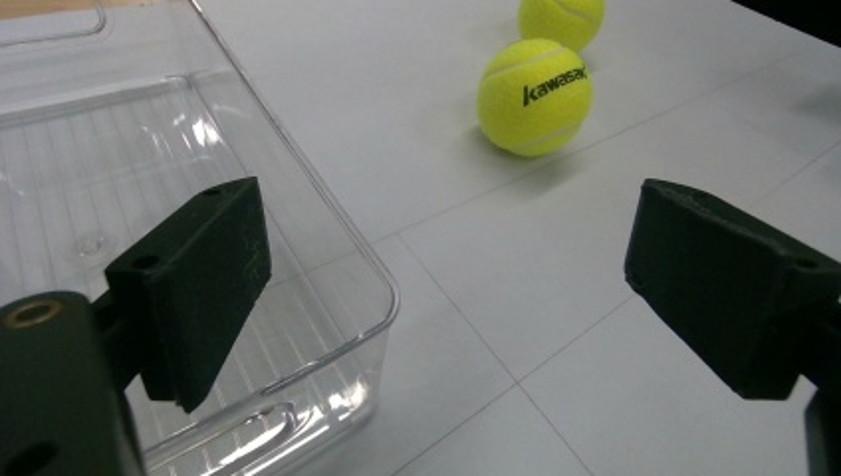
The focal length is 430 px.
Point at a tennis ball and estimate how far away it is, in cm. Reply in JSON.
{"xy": [536, 94], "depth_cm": 22.7}
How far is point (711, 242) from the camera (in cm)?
7.5
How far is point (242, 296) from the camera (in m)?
0.088
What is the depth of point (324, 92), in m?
0.292
